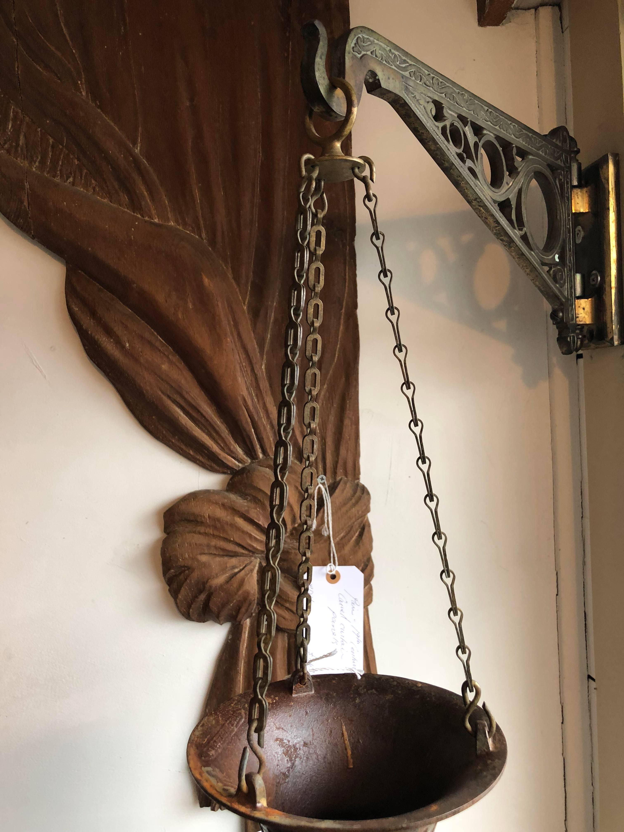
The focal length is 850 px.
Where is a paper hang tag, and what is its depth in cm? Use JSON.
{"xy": [336, 621], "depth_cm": 67.3}
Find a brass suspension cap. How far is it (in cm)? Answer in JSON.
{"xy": [334, 141], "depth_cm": 51.2}
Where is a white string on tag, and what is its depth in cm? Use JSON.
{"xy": [326, 521], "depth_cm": 70.0}
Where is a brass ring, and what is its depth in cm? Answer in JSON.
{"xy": [344, 128], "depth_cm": 50.7}
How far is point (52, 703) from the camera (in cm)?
68.3
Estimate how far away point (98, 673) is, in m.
0.690
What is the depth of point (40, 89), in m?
0.683
